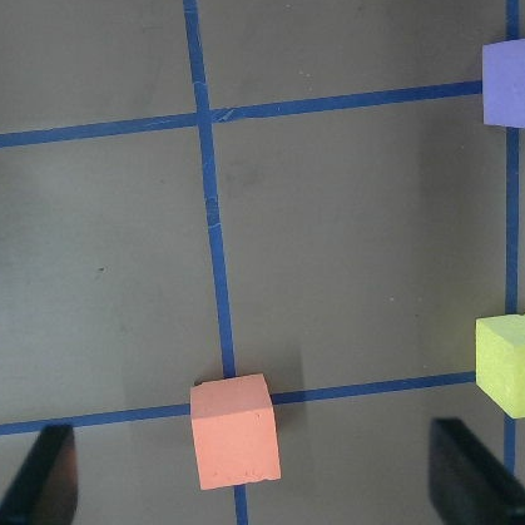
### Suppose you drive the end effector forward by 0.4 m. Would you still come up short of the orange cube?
No.

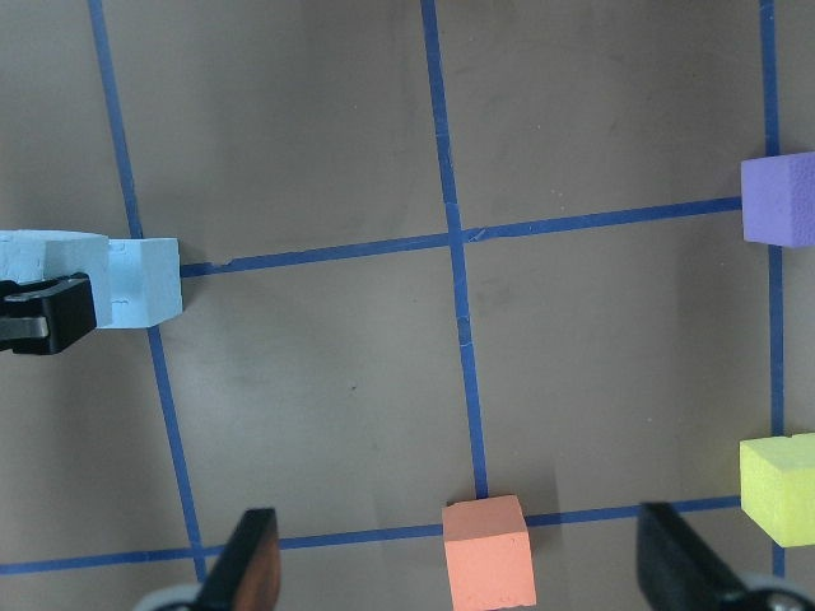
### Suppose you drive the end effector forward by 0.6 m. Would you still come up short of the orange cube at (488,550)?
No.

